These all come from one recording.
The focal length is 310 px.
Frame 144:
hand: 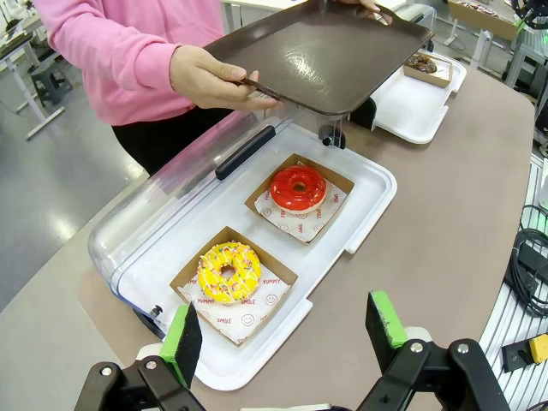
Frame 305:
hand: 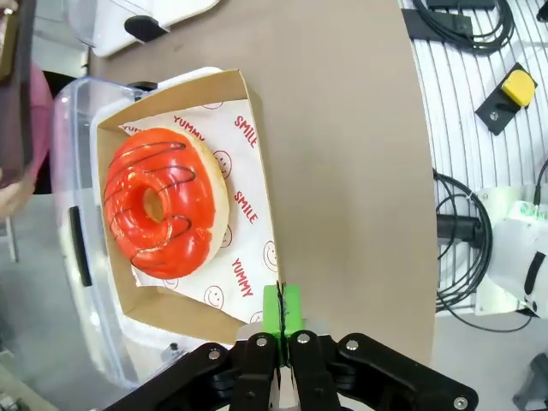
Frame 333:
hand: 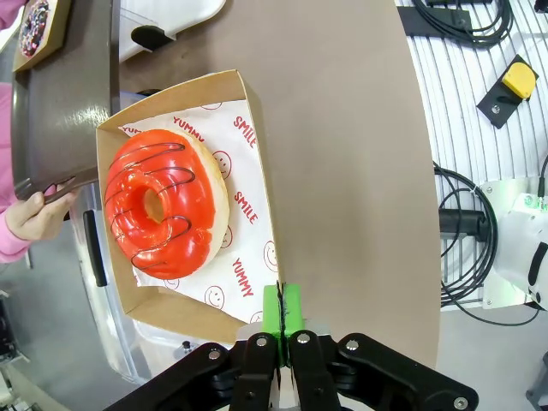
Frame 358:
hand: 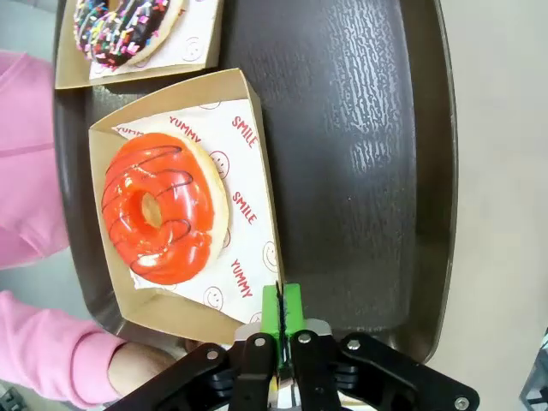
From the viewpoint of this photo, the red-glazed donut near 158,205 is 165 millimeters away.
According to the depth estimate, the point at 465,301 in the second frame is 478 millimeters from the camera.
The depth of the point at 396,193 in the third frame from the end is 381 millimeters.
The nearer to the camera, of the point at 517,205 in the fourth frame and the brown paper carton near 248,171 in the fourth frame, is the brown paper carton near 248,171 in the fourth frame.
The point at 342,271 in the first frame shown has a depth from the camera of 463 millimeters.
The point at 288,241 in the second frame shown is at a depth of 432 millimeters.
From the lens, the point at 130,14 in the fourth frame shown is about 147 millimeters away.
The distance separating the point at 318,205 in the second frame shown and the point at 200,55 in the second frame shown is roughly 300 millimeters.
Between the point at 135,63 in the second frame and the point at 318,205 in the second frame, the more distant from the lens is the point at 135,63 in the second frame.
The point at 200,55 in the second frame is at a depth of 443 millimeters.
